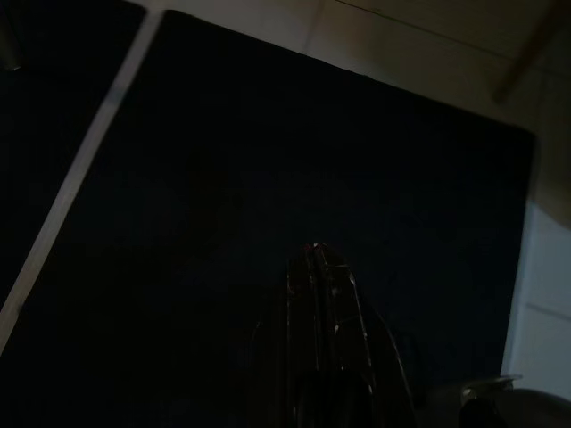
Q: What's the camera depth reading for the spot at pixel (22, 365)? A rough figure will do. Write numbers in words.
A: sixty-three centimetres
Q: How far does the camera sit from the spot at pixel (58, 215)? A rough figure will do. Write numbers in words.
A: seventy centimetres
Q: What depth would a depth sensor at the camera report for the spot at pixel (36, 213)? A rough figure will do. Write numbers in words.
A: seventy centimetres
Q: Which one is closer up, the spot at pixel (424, 359) or the spot at pixel (392, 56)?
A: the spot at pixel (424, 359)
Q: Check whether the distance from the camera to the spot at pixel (42, 197) exceeds 120 centimetres. Yes or no?
A: no
